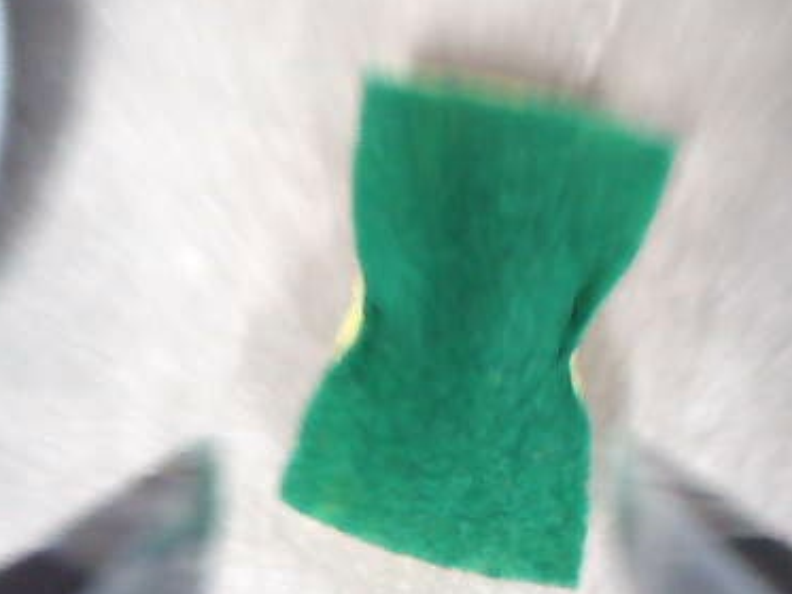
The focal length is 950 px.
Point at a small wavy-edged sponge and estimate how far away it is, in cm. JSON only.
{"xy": [502, 204], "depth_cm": 20.1}
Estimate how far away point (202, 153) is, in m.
0.241
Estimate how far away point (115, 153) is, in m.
0.242
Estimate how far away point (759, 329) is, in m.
0.237
